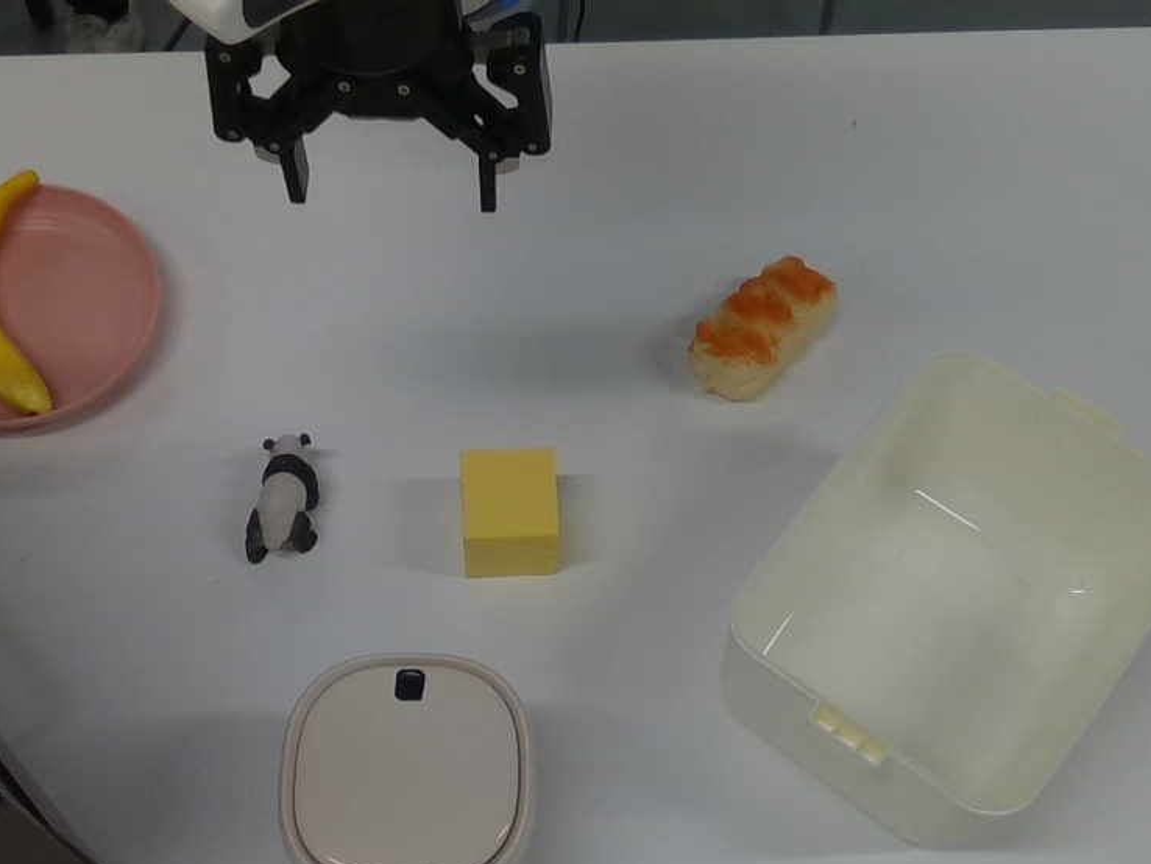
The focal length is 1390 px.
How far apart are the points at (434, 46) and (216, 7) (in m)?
0.112
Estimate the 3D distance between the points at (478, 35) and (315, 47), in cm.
7.6
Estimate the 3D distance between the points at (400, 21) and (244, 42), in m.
0.090
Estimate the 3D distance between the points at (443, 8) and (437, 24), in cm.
0.7
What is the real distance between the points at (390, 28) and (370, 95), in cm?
6.8
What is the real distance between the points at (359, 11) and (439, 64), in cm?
6.2
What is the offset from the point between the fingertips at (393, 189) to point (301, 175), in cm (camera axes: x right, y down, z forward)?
-4.3, -0.4, -1.0
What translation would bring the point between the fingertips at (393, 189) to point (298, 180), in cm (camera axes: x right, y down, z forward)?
-4.4, 0.0, -1.5
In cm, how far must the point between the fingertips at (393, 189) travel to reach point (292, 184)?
4.9
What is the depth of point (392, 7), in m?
0.534
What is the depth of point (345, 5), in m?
0.529
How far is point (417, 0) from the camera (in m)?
0.538
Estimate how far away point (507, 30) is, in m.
0.593
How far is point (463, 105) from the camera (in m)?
0.619
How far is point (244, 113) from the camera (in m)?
0.622
